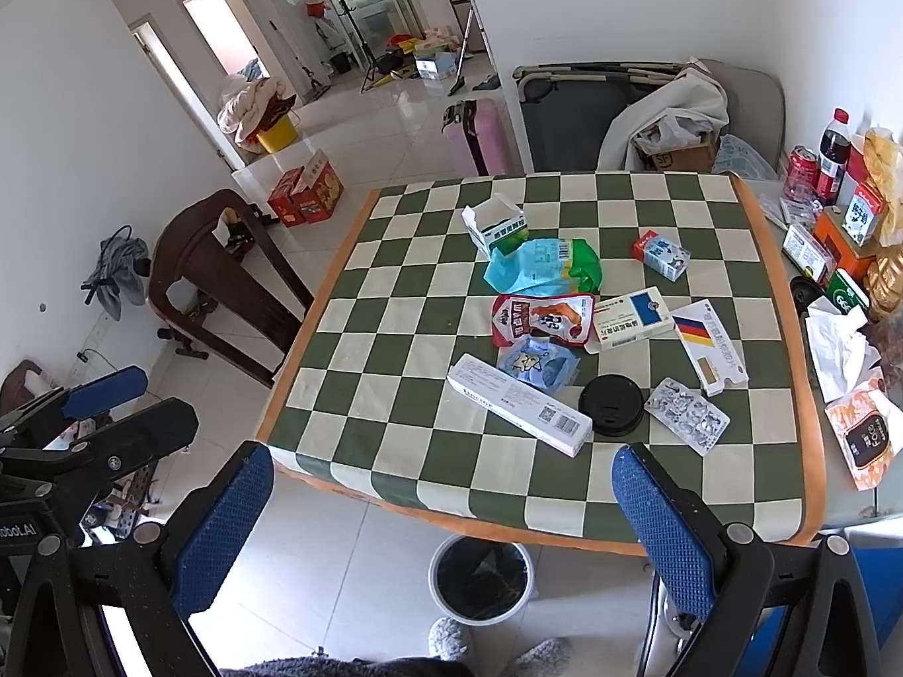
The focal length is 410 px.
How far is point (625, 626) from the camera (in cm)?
81.0
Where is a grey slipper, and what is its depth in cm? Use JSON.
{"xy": [545, 662], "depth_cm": 79.0}
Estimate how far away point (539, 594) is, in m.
0.945
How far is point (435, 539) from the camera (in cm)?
113.0
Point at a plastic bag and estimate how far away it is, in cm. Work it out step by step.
Pixel: (545, 266)
Edges: (487, 267), (601, 267)
Apparent span = 601 - 487 = 114 px
Physical span ≈ 18.6 cm
Distance from the camera = focal length · physical span / apparent span = 410 · 18.6 / 114 = 66.9 cm
